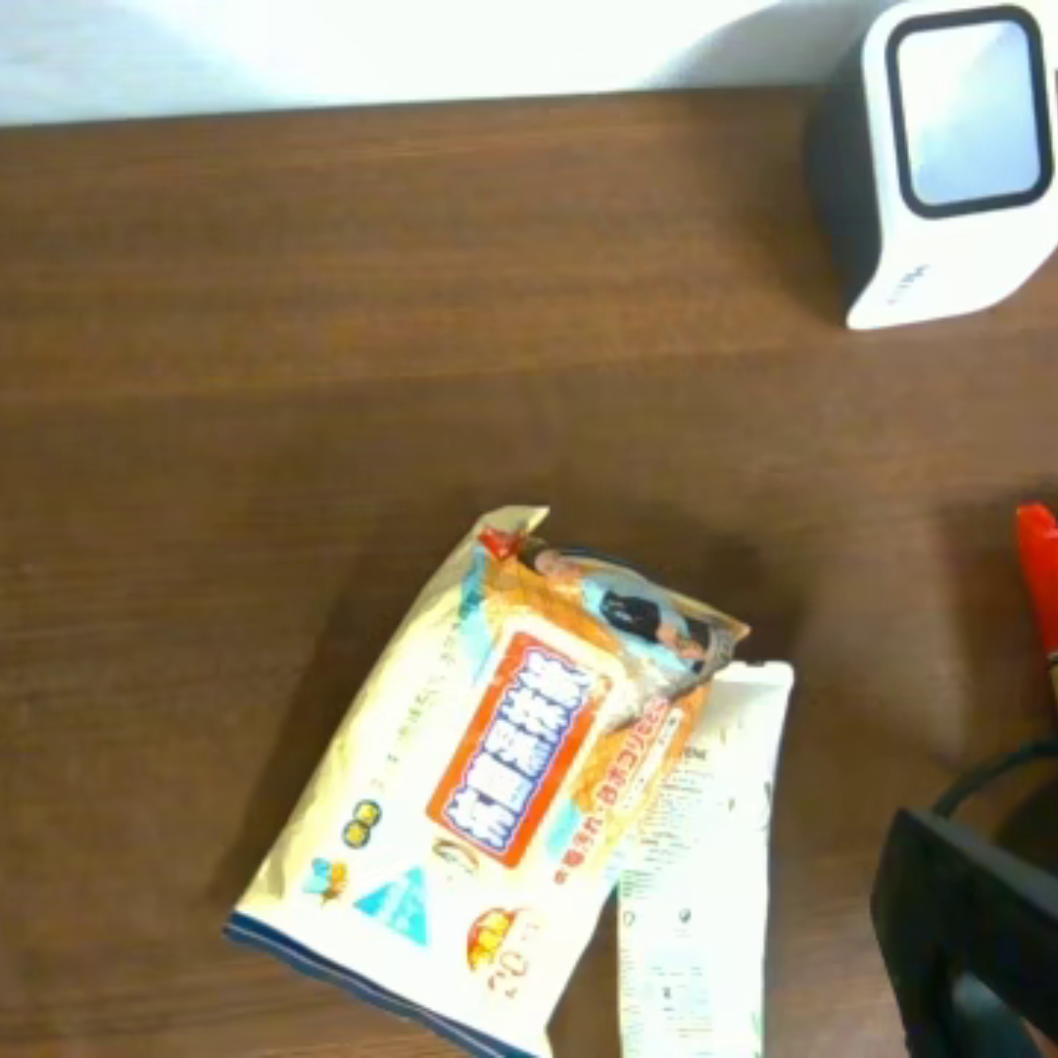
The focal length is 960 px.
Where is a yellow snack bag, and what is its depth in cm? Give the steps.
Position in the image: (430, 886)
Opposite edges: (381, 1003), (592, 554)
Apparent size = sqrt((592 - 381)**2 + (1003 - 554)**2) = 496 px
True size ~ 19.3 cm
Distance = focal length * true size / apparent size = 960 * 19.3 / 496 = 37.4 cm
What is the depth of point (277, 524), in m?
0.43
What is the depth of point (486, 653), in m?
0.38
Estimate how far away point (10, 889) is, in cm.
38.9
